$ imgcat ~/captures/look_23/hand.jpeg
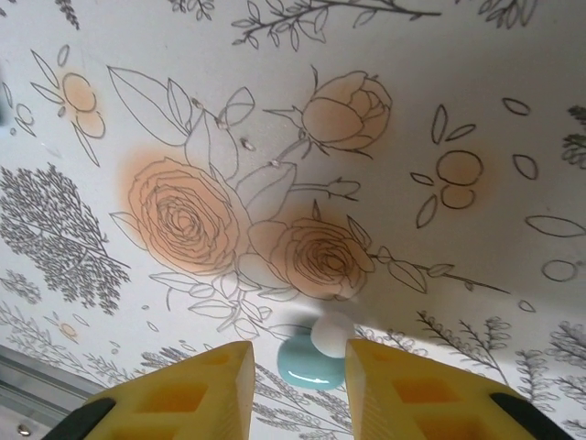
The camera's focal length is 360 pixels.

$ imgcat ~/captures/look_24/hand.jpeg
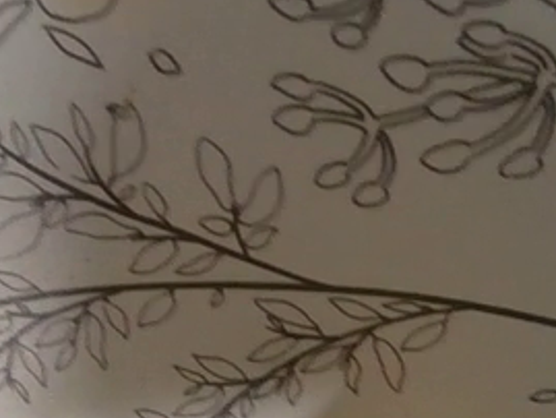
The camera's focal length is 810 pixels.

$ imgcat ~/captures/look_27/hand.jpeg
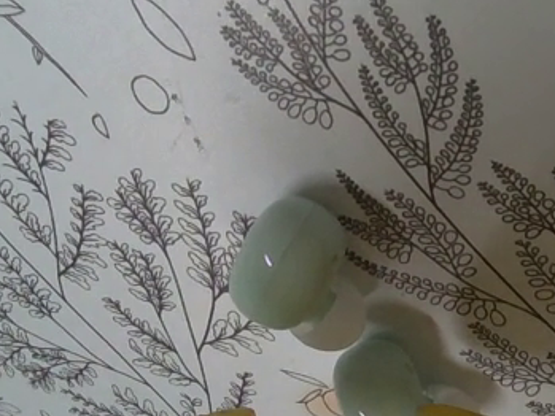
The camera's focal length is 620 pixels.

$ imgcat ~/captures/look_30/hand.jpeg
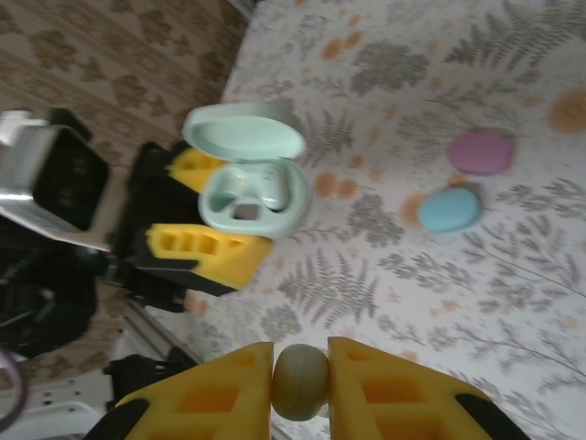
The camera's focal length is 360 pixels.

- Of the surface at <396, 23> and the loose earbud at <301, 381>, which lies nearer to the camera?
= loose earbud at <301, 381>
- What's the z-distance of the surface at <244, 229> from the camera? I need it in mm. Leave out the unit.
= 172
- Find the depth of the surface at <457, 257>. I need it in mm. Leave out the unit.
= 367
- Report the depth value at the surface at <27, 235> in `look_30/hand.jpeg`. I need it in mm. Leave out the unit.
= 220
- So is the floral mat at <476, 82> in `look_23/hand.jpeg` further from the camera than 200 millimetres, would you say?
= Nope.
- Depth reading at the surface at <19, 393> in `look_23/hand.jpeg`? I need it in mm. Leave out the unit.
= 217
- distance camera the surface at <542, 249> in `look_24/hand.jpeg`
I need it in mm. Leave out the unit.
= 83
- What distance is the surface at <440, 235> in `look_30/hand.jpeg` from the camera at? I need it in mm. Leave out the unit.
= 385
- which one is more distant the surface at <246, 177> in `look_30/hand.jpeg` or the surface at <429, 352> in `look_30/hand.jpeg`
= surface at <429, 352> in `look_30/hand.jpeg`
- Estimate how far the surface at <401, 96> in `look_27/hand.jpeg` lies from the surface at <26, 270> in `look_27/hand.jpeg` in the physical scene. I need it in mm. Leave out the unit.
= 87
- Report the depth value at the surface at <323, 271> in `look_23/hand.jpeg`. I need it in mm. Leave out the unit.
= 98
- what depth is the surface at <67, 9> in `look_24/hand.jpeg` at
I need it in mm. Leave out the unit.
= 77
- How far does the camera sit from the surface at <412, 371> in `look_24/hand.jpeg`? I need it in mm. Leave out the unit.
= 90
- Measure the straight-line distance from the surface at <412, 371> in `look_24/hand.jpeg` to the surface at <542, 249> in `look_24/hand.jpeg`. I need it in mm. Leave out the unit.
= 19
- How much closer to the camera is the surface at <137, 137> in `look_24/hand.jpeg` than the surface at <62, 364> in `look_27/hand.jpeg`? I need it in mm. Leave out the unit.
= 64
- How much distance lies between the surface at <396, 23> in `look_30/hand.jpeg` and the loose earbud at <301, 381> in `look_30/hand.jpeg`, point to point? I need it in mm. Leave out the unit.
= 550
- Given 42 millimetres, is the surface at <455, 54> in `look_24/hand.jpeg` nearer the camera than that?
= Nope.
